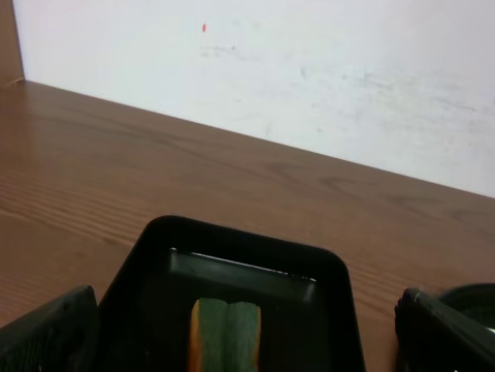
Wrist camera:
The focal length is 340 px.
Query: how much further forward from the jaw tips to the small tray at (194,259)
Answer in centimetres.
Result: about 19.4 centimetres
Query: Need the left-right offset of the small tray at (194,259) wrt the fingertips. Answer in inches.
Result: 2.1 inches to the left
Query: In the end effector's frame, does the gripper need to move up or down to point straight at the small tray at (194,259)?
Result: down
